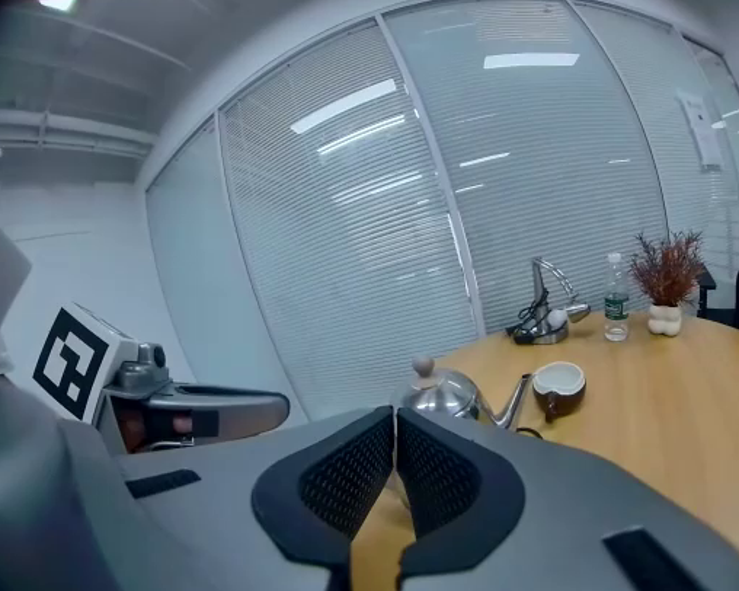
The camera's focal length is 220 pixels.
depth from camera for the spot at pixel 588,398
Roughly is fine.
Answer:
about 272 mm
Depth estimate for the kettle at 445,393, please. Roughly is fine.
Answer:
about 204 mm
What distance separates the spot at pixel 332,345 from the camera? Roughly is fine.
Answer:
about 1055 mm
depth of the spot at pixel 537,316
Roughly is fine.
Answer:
about 545 mm
